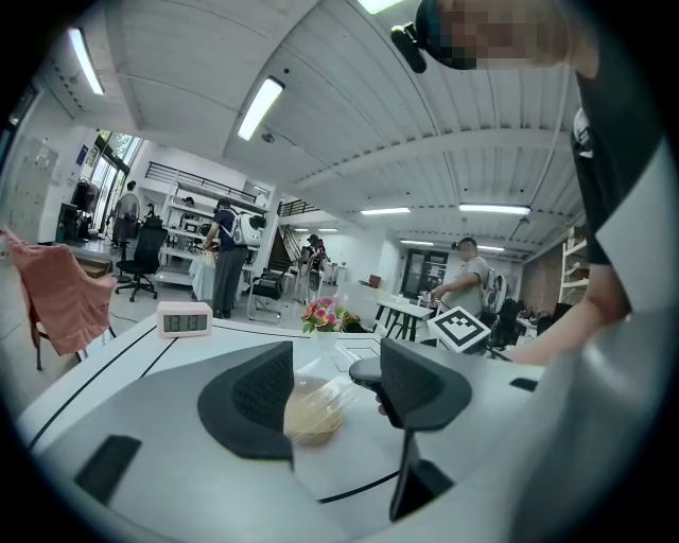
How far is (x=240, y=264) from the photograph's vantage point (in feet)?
5.740

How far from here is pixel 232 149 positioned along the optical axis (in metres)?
2.196

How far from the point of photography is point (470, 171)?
5.815ft

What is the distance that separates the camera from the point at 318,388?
232mm

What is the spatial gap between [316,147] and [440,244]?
13.946ft

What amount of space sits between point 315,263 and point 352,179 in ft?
6.128

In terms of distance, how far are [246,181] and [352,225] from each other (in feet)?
11.183

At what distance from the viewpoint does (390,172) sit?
244.2 centimetres

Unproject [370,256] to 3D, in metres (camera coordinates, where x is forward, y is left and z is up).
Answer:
(4.507, -0.926, 0.367)

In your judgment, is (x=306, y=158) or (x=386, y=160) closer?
(x=386, y=160)

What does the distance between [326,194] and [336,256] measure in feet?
5.897

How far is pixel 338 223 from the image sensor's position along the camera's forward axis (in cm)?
466.0

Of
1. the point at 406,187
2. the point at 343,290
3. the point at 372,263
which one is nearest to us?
the point at 343,290

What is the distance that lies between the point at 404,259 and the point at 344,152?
3.537 metres

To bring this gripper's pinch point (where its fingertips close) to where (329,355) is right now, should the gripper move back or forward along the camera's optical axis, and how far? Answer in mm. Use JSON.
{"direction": "forward", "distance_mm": 300}

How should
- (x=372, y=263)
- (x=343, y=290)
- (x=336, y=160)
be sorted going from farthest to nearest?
(x=372, y=263), (x=336, y=160), (x=343, y=290)

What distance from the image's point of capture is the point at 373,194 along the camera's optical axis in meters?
3.369

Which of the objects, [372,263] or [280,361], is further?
[372,263]

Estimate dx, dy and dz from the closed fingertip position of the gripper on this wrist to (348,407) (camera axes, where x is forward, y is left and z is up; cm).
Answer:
(12.9, -1.1, -20.2)

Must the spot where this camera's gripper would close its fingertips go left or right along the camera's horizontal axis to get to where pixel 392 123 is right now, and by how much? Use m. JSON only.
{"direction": "right", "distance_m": 0.634}

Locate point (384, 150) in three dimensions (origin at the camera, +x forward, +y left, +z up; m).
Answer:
(1.914, -0.653, 1.686)

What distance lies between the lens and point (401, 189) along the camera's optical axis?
289.3cm

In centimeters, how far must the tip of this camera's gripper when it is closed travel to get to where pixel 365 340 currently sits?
49.4

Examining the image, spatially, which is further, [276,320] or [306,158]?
[306,158]

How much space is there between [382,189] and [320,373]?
11.335 feet

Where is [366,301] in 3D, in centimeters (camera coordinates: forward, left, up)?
(158.5, -28.5, -33.3)

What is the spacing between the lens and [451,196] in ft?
8.463
